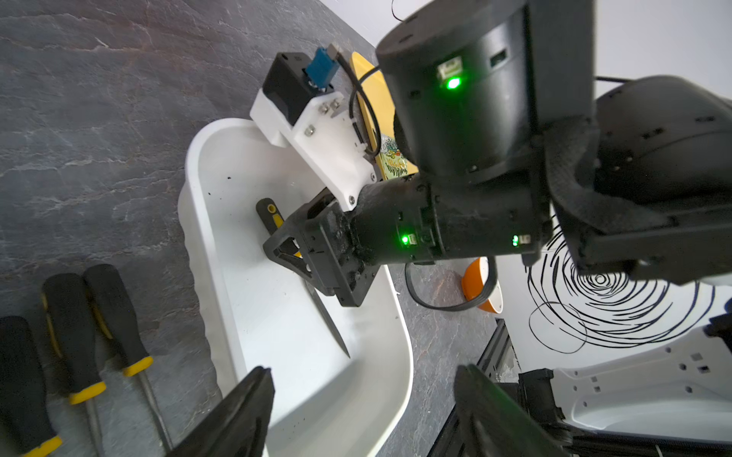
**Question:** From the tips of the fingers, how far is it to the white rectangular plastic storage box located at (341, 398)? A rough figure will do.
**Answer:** 18cm in a straight line.

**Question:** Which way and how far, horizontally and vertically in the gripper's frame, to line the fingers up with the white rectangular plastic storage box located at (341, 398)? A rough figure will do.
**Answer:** Move the gripper 2cm left and 16cm down.

